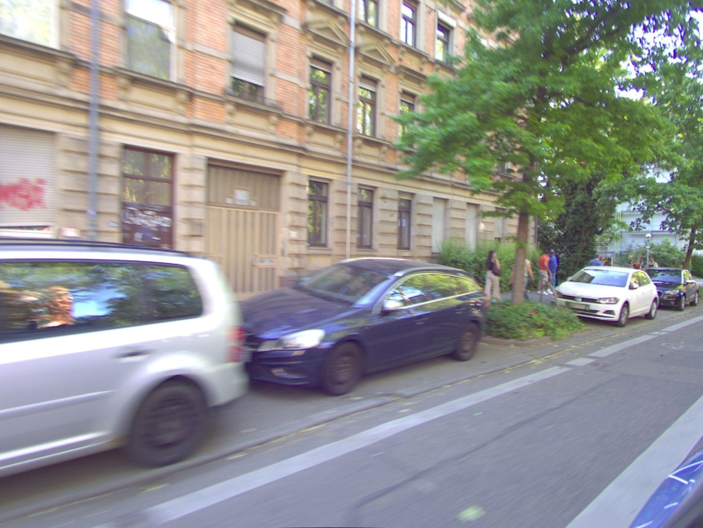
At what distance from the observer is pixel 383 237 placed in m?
14.9

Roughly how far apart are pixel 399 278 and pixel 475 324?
1880 mm

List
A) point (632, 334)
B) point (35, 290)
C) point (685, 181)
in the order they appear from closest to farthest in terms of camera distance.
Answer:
point (35, 290)
point (632, 334)
point (685, 181)

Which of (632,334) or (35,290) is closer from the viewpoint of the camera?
(35,290)

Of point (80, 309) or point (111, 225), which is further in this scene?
point (111, 225)

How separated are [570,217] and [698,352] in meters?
19.2

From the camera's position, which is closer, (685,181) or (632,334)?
(632,334)

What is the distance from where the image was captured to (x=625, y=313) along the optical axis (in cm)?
1132

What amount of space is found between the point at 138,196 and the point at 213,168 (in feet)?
6.58

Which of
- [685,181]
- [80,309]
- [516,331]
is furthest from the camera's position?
[685,181]

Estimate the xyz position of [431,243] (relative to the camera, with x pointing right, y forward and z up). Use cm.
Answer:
(300, 1660, 76)

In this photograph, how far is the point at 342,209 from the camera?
13551mm

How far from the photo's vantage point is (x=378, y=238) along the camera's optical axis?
584 inches

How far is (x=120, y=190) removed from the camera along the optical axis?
9.34 metres

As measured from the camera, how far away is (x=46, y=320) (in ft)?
12.7

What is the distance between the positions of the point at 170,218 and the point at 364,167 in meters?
6.51

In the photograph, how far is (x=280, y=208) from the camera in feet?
40.3

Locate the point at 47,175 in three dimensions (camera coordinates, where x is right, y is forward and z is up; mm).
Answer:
(-6122, 8492, 1706)

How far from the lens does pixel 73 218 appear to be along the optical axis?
8606 mm

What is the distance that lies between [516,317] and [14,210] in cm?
995

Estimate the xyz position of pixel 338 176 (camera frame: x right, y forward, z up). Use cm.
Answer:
(-42, 1344, 260)

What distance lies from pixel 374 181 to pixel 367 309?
969 centimetres

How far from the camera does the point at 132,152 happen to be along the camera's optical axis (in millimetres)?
10268
